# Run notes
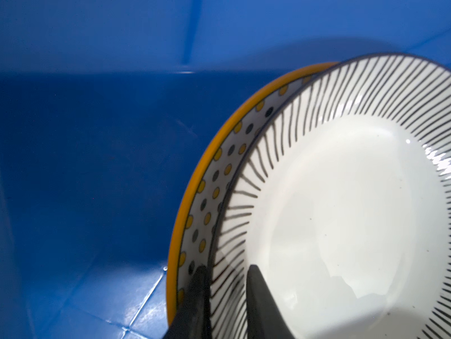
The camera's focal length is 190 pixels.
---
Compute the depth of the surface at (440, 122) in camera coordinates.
~11.9 cm

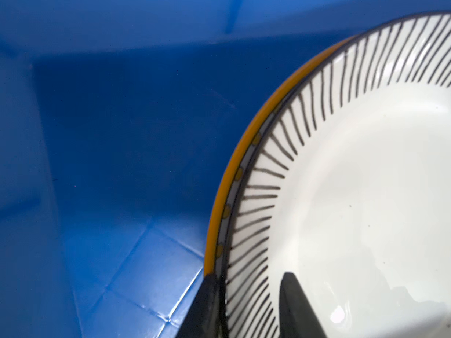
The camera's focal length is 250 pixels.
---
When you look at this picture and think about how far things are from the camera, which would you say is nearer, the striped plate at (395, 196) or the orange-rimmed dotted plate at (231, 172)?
The orange-rimmed dotted plate

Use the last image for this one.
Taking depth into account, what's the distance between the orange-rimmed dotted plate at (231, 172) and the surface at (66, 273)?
~9.9 cm

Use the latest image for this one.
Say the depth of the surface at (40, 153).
~12.1 cm

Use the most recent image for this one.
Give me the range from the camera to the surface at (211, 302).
~8.1 cm

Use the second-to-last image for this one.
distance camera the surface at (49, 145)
~9.3 cm

